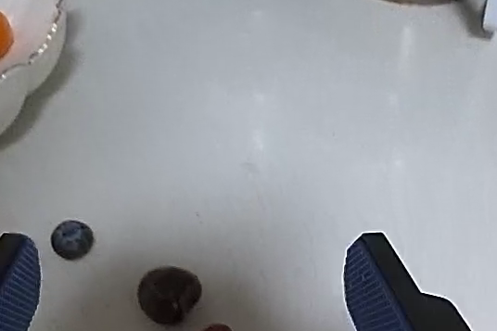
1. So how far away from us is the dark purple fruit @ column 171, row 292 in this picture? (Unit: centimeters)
24.3
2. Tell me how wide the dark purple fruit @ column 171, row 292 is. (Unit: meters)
0.026
